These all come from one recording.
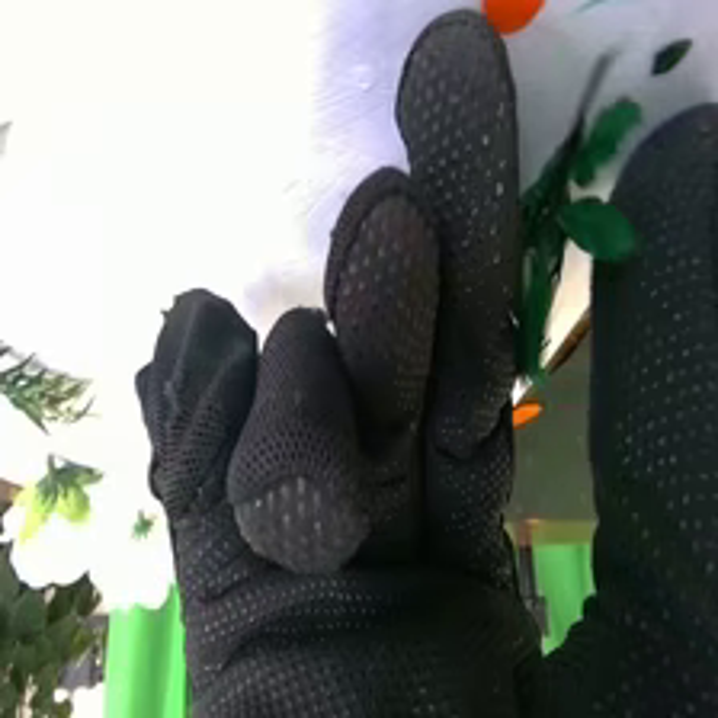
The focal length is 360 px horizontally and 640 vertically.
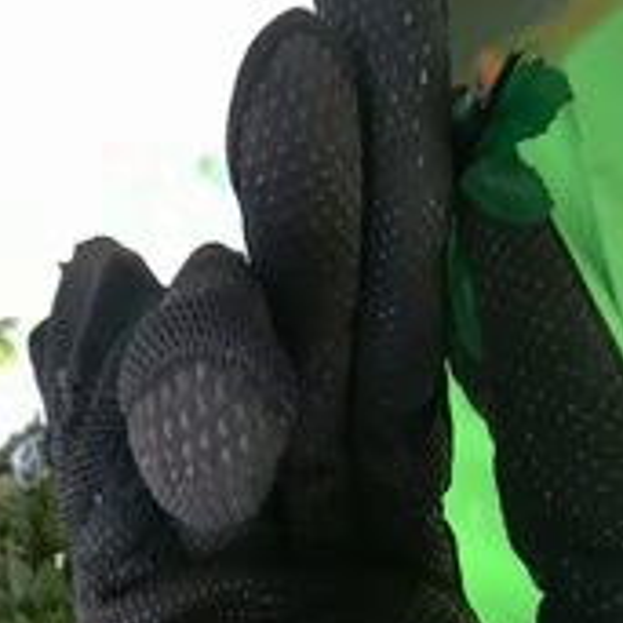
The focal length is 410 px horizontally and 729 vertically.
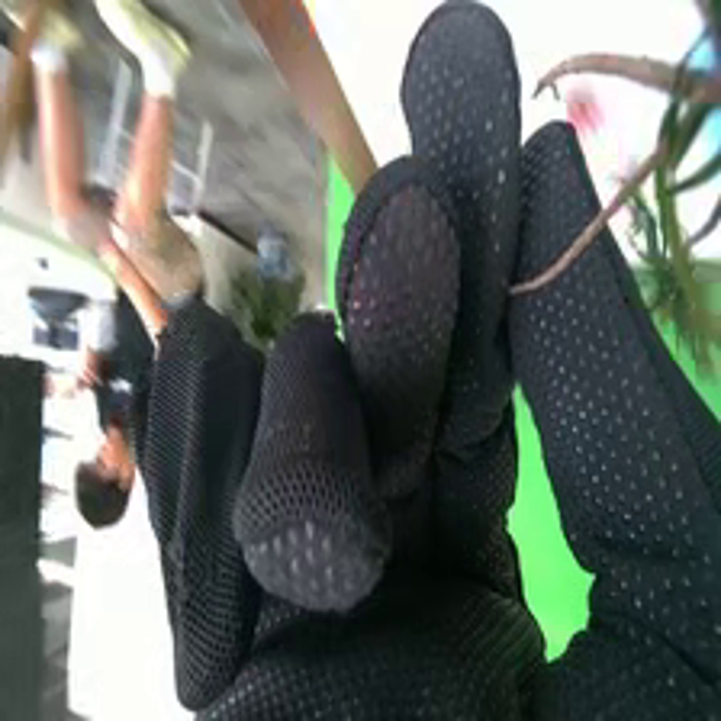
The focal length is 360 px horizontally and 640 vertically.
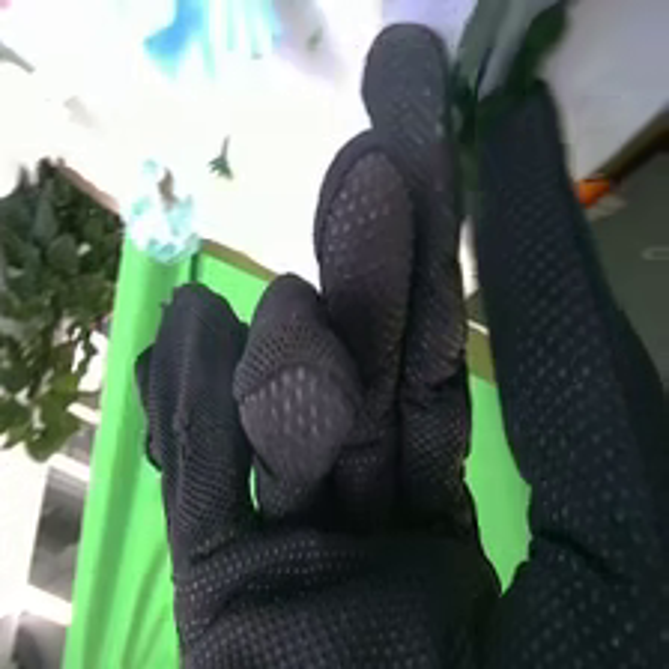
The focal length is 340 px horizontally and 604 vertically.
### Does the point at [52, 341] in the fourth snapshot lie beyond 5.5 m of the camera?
No

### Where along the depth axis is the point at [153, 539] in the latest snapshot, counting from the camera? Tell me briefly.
Roughly 1.17 m.

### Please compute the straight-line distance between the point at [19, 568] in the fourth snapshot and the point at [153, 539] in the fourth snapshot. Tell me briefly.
About 2.88 m.

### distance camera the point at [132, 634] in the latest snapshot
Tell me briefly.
Roughly 1.15 m from the viewpoint.

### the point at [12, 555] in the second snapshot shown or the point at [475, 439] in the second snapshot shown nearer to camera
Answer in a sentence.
The nearer one is the point at [475, 439] in the second snapshot shown.

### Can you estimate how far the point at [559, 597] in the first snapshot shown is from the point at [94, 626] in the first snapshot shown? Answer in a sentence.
The distance is about 2.91 m.

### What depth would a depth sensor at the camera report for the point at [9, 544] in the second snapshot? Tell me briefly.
Depth: 2.37 m.

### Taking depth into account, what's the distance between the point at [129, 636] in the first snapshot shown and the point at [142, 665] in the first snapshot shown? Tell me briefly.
0.07 m or so.

